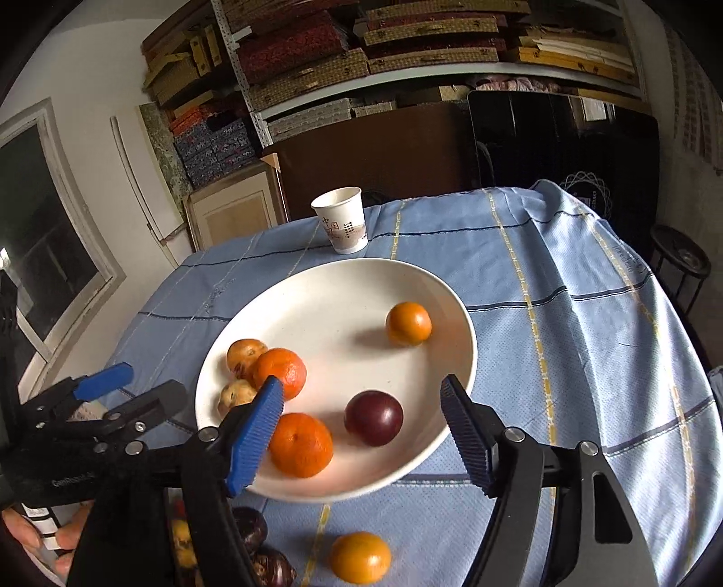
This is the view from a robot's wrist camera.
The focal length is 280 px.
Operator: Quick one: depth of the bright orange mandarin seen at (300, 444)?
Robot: 15.6 cm
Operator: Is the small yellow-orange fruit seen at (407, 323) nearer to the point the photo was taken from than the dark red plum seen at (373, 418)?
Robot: No
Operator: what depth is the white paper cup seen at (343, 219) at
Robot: 36.5 cm
